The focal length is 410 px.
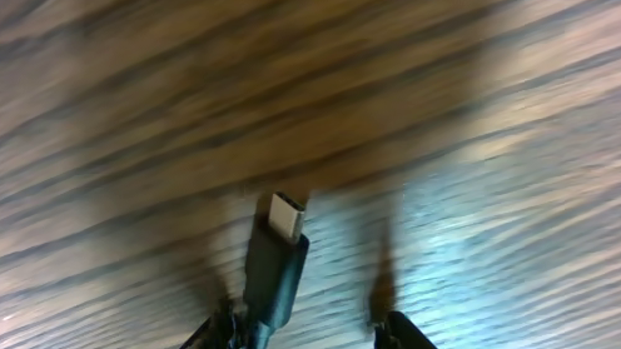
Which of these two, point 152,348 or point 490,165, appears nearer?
point 490,165

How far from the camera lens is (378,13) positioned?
0.213ft

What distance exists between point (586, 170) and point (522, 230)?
0.017 metres

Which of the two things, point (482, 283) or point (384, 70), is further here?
point (482, 283)

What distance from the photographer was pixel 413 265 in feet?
0.297

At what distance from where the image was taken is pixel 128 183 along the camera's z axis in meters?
0.079

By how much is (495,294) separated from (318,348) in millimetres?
46

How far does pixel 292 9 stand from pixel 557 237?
0.241ft

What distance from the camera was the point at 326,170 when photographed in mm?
79

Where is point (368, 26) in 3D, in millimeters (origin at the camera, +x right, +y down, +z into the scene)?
(9, -24, 66)

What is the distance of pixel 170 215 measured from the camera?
0.083 meters

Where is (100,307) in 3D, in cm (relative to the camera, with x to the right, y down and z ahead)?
(-4.9, 3.1, 9.5)

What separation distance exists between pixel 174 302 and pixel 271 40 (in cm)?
6.4

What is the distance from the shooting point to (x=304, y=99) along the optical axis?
0.235 feet

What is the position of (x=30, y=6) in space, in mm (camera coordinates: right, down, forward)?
(-43, -26, 64)

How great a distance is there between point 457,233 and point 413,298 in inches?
0.80

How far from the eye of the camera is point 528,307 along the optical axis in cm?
9.8

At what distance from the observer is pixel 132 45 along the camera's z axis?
0.219 ft

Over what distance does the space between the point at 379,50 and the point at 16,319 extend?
0.102 meters

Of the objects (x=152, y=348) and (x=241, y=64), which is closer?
(x=241, y=64)

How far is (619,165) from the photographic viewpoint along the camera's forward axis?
0.079m
